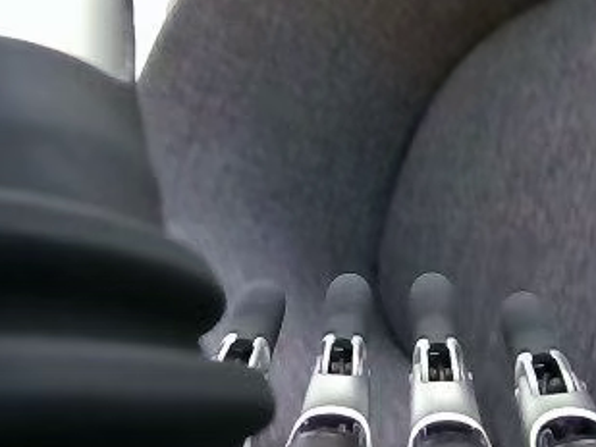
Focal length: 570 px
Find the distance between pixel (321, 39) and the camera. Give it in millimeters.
783mm.
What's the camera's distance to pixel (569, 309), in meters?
0.429m.
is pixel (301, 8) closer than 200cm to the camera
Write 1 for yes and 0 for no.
1
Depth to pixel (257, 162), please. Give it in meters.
0.796m.
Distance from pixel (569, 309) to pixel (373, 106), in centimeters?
46.3cm.
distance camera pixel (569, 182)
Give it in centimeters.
47.1cm.
